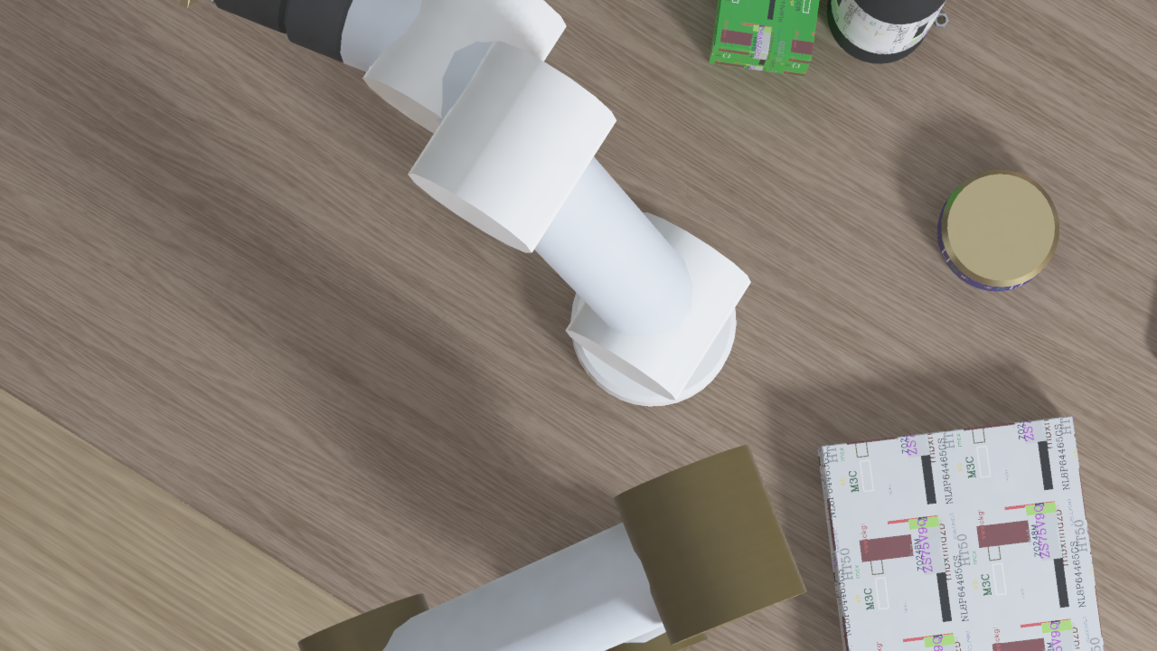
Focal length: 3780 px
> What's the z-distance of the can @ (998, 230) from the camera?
2.70 meters
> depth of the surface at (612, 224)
2.40 meters
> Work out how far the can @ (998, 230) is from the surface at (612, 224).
0.41 meters
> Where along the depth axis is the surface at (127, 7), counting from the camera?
2.74 meters
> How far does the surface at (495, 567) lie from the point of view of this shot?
2.70 meters
